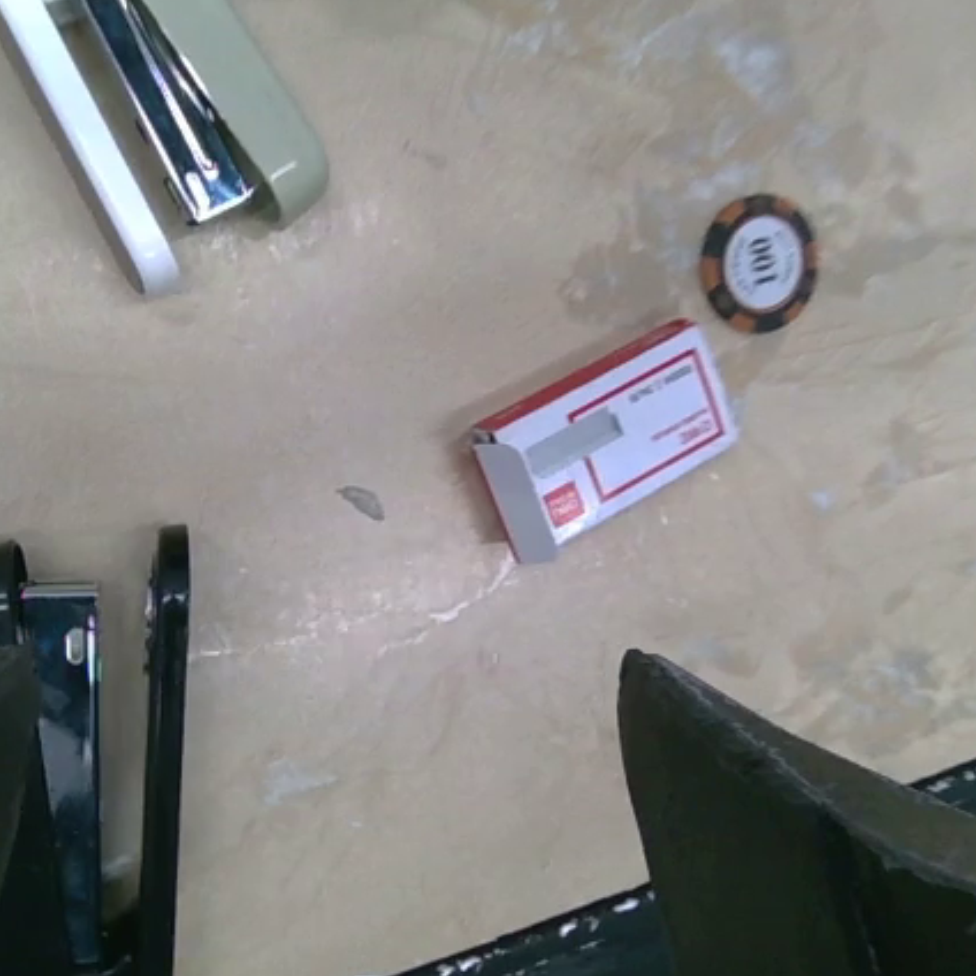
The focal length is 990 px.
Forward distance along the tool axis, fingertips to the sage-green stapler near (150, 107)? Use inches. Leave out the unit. 4.9
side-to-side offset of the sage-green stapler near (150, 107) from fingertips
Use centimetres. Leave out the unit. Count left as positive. 4.1
